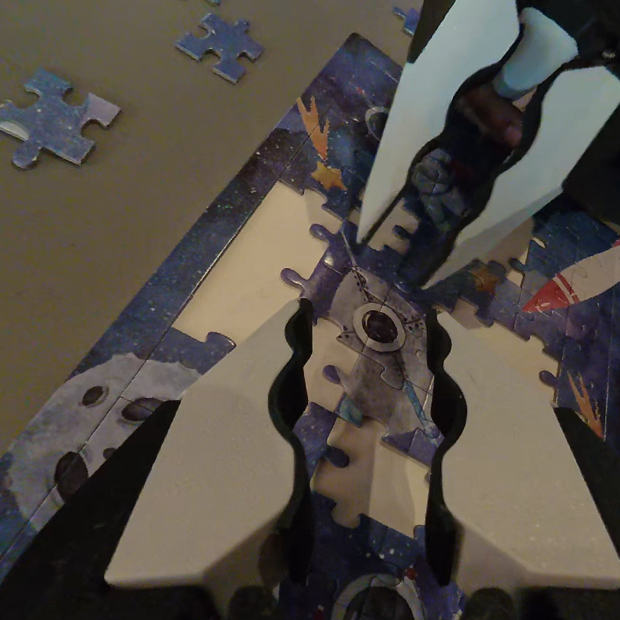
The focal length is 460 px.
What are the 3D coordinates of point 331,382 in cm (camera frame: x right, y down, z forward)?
(0.9, 2.8, 16.5)

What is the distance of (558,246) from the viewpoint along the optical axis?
0.815 feet

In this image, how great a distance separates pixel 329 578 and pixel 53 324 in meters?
0.11

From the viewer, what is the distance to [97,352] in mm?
147

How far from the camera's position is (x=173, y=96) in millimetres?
204

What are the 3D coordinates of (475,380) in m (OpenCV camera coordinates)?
(0.037, 0.016, 0.095)

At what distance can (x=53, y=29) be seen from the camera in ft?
0.65

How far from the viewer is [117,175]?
0.585 ft

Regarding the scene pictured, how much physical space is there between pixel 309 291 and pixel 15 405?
9.7cm

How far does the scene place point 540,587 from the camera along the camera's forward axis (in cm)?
5.5

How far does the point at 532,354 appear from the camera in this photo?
0.20 m

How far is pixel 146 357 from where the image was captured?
150 millimetres

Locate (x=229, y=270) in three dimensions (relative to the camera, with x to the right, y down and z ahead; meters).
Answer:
(-0.027, -0.012, 0.174)

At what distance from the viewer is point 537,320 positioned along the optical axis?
0.706 ft
